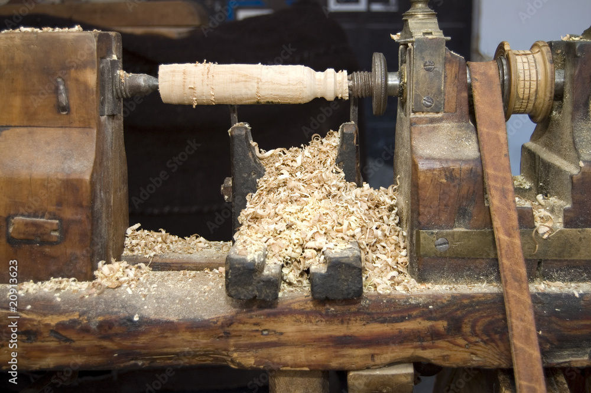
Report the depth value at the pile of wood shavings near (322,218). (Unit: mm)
Close to 869 mm.
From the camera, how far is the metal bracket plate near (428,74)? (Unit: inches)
Roughly 34.1 in from the viewpoint.
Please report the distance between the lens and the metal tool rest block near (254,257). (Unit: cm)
Approximately 80.6 cm.
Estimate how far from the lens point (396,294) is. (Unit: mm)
The camera is 851 mm from point (396,294).
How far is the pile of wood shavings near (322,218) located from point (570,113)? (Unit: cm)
roughly 31.2 cm
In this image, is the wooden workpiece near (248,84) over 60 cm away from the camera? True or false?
true
